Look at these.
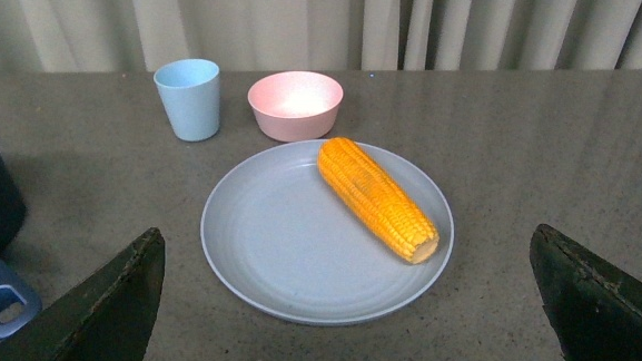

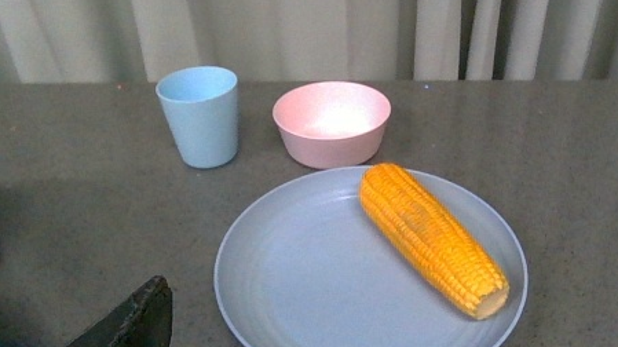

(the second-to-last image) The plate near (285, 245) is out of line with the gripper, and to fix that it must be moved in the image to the right.
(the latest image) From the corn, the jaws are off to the left as seen in the photo.
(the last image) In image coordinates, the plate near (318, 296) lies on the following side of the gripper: left.
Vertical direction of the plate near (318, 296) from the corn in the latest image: down
